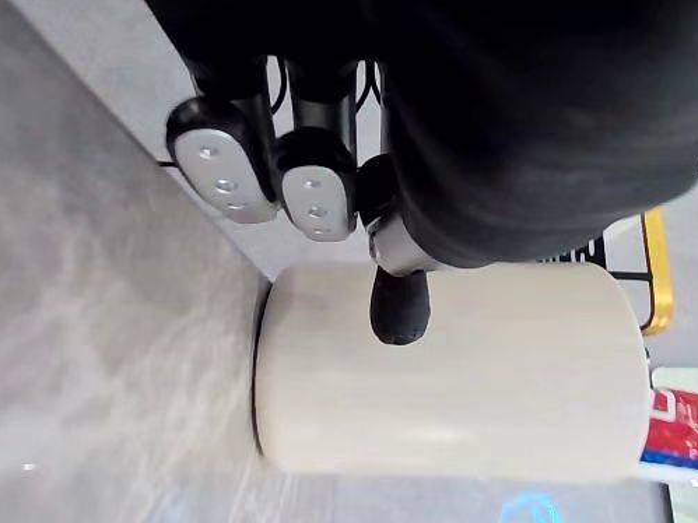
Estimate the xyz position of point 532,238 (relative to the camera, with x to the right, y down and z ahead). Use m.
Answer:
(0.034, -0.004, 0.075)

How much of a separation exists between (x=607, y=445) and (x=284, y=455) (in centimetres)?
10.3

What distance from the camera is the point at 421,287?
0.387ft

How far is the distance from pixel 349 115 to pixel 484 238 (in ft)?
0.183

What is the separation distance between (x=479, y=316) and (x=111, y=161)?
10.9 cm

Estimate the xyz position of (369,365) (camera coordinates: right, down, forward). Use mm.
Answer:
(7, 33, 137)

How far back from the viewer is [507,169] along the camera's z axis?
0.060 meters

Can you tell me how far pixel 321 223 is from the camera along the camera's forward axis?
0.399 feet

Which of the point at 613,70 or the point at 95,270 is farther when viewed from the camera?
the point at 95,270

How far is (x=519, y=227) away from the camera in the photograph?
0.072m

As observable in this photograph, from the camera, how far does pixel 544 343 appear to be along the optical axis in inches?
5.20

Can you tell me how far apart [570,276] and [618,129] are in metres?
0.106

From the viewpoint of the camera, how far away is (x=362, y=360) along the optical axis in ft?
0.450

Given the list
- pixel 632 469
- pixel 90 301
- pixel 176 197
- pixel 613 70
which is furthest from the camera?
pixel 632 469

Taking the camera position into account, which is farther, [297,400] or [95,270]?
[297,400]

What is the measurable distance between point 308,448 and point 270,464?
0.073ft

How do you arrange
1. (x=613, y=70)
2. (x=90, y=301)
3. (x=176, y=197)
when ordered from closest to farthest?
(x=613, y=70), (x=90, y=301), (x=176, y=197)

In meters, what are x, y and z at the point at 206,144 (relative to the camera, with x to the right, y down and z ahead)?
(-0.032, -0.026, 0.099)

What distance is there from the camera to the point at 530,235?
0.074 metres

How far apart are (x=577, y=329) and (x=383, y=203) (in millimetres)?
78

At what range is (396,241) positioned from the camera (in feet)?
0.344

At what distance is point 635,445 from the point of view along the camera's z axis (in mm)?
129

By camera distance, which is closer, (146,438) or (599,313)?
(146,438)
